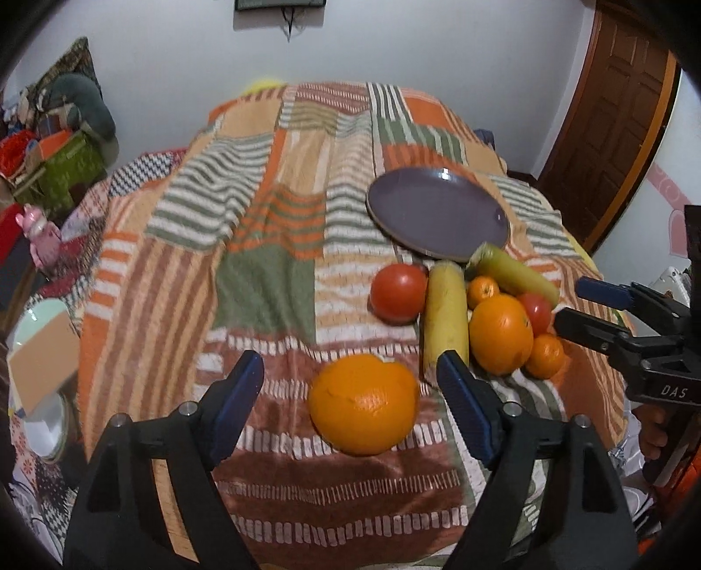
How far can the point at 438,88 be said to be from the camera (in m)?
1.17

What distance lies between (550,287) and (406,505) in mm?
240

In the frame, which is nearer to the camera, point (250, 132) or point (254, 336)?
point (254, 336)

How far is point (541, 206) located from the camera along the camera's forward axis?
1.364ft

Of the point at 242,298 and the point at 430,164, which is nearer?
the point at 242,298

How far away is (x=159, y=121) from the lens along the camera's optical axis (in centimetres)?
90.7

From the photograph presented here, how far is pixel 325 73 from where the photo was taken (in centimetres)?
101.0

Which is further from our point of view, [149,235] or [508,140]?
[508,140]

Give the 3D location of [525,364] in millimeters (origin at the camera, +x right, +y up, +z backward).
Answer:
(147, -69, -186)

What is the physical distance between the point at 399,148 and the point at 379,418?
1.470ft

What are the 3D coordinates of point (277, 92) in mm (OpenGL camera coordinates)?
(-161, 414, -465)

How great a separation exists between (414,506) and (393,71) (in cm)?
154.5

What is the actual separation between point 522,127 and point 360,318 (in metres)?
2.09

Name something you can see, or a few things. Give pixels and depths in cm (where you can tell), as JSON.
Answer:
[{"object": "large orange", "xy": [364, 406], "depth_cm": 12.8}, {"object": "wooden door", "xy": [614, 123]}, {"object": "striped blanket", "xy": [272, 281], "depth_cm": 21.7}]

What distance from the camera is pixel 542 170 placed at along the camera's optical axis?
5.573ft

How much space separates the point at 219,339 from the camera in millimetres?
182

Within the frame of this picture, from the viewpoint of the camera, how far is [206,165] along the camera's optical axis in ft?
1.04

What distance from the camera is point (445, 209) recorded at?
341 millimetres
